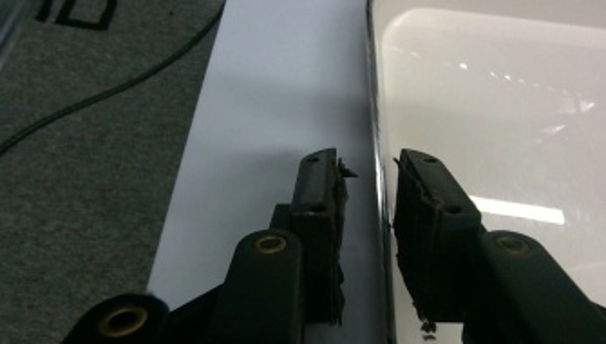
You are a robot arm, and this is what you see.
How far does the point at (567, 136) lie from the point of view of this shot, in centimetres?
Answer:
13.0
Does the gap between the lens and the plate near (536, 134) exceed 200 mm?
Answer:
no
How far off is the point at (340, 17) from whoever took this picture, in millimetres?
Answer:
141
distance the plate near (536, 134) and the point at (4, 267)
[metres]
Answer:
0.815
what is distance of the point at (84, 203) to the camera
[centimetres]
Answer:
72.9
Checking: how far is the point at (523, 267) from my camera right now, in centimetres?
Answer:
6.0
